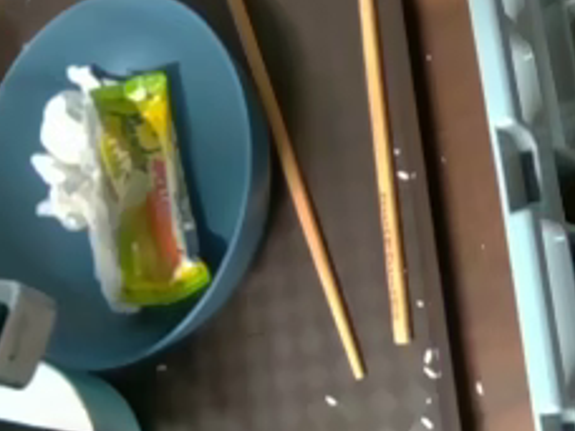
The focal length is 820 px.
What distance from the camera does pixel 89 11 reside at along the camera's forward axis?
0.46 m

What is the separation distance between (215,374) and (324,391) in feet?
0.22

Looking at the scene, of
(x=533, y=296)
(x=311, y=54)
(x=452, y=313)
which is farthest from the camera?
(x=311, y=54)

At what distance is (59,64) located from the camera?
1.604ft

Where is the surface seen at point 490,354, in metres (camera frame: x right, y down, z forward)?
(0.092, 0.062, 0.359)

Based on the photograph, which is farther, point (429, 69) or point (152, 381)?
point (152, 381)

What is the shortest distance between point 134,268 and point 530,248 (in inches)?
9.32

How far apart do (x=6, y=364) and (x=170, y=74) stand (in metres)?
0.20

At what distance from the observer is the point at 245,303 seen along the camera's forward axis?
43.6 centimetres

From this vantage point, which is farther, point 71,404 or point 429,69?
point 71,404

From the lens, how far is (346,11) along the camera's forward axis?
1.386 feet

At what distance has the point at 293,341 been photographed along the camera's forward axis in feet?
1.36

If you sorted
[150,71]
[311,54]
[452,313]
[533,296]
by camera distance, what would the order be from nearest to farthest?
[533,296] → [452,313] → [311,54] → [150,71]

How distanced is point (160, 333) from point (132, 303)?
0.02 meters

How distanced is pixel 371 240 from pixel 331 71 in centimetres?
9.2

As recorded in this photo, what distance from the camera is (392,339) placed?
1.264 ft

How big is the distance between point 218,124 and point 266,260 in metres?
0.08

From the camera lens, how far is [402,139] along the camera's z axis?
393 mm

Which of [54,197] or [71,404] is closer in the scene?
[71,404]

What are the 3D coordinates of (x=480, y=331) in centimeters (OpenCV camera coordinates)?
(8.8, 5.3, 36.4)

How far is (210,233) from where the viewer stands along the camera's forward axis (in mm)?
448

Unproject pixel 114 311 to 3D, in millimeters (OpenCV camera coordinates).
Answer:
(-95, 54, 466)

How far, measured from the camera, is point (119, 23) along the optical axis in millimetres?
466
